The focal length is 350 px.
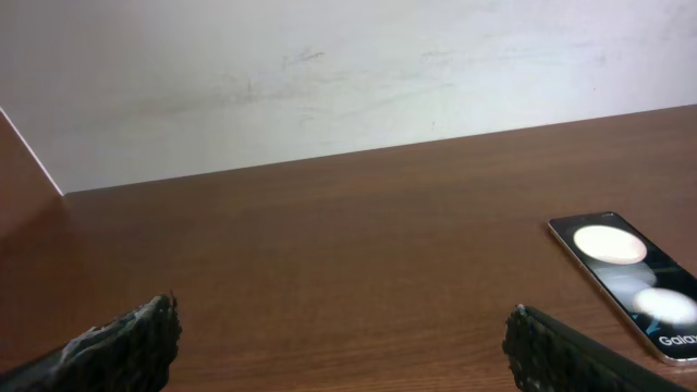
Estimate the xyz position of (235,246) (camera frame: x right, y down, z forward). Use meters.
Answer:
(-0.139, 0.061, 0.433)

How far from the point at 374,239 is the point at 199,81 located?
0.385 meters

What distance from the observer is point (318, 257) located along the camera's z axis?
0.390 meters

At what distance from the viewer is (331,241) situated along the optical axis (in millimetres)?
413

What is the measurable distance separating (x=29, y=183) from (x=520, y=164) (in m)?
0.796

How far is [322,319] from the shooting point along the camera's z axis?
1.034ft

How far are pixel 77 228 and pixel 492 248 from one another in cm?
58.7

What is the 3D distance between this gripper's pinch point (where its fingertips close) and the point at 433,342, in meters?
0.212

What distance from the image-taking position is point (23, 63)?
0.542 m

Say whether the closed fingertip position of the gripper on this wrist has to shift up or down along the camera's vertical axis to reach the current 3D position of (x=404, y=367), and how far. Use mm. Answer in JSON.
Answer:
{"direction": "down", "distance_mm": 94}

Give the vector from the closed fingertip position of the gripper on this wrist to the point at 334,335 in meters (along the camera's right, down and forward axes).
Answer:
(-0.011, 0.084, 0.203)

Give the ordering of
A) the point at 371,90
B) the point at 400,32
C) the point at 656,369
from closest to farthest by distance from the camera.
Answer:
the point at 656,369 → the point at 400,32 → the point at 371,90

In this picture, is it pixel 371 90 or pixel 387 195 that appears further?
pixel 371 90

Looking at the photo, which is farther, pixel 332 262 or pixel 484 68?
pixel 484 68

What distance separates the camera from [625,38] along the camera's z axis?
21.09 inches

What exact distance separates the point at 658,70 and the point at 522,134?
0.752 feet

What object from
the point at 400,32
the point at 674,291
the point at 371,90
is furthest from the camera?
the point at 371,90

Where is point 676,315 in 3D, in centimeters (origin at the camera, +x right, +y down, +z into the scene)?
(24.3, 8.8, 26.0)

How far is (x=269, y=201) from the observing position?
20.28 inches

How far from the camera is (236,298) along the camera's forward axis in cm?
35.3

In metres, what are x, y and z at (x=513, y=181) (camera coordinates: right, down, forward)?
(0.217, -0.020, 0.466)

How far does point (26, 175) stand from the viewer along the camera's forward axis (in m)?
0.596

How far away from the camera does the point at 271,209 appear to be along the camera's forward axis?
49.6cm

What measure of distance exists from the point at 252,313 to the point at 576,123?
58.9cm

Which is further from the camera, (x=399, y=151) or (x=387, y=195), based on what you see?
(x=399, y=151)

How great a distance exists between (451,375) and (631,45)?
587mm

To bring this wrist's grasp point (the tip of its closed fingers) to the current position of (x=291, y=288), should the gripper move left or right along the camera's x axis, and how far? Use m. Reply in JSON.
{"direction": "left", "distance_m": 0.058}
